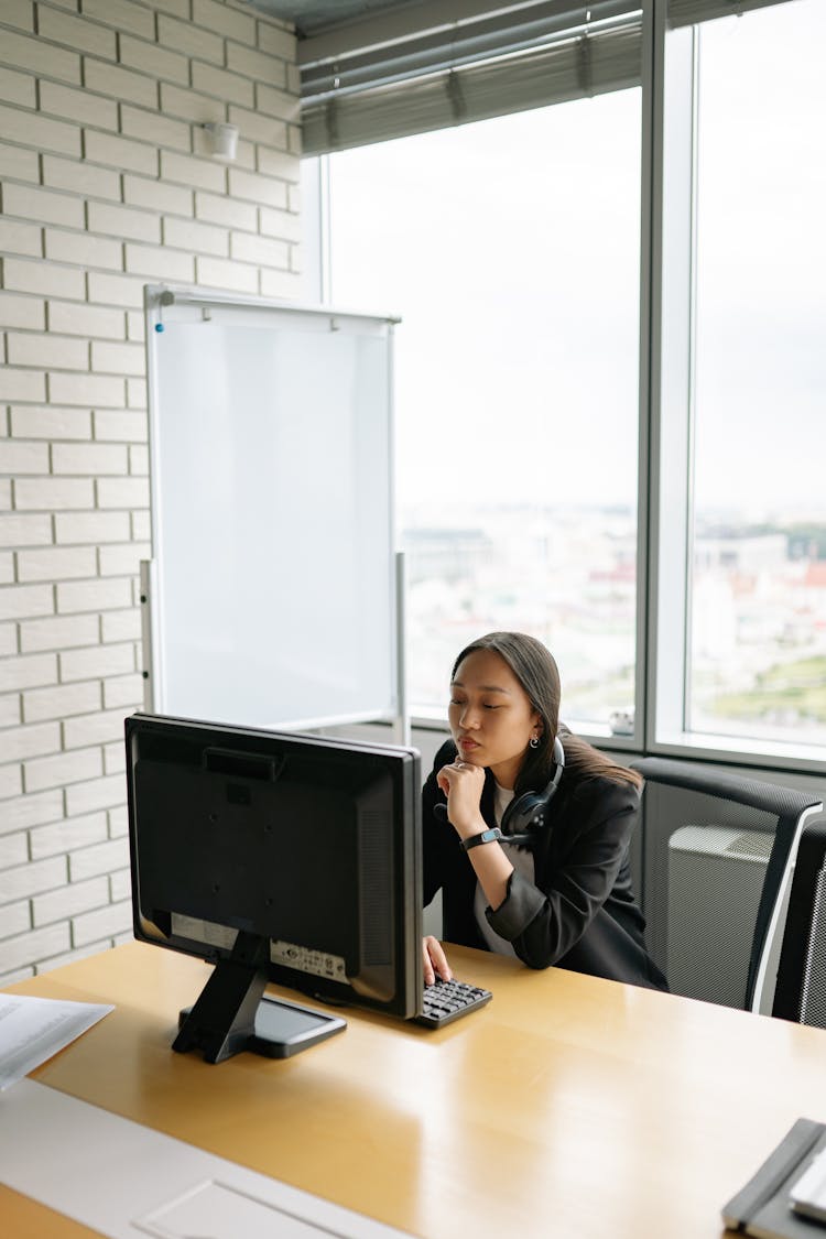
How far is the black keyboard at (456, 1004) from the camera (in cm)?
161.4
